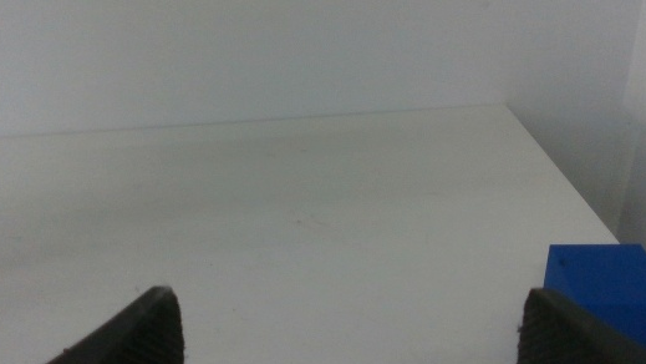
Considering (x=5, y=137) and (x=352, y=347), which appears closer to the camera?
(x=352, y=347)

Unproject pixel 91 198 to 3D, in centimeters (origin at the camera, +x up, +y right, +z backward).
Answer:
(-1.5, -21.3, -51.5)

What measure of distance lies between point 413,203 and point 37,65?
1.434 feet

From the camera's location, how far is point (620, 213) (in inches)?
26.92

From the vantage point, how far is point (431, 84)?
25.14 inches

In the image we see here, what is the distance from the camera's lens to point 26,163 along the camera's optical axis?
1.932 feet

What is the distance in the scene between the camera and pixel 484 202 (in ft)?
1.549

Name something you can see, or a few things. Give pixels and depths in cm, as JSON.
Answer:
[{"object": "blue cube", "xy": [614, 294], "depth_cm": 28.3}]

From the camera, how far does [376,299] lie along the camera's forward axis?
372mm

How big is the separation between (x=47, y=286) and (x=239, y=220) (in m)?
0.150

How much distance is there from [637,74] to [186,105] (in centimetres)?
50.3

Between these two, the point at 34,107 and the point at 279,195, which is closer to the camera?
the point at 279,195

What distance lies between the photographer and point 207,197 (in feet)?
1.660

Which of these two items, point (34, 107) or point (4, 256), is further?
point (34, 107)

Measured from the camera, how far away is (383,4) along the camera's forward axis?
59.4 cm

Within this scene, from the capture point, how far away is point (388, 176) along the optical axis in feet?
1.710

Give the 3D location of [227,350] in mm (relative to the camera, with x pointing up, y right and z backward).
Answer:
(-101, -58, -338)

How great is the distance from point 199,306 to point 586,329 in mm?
313
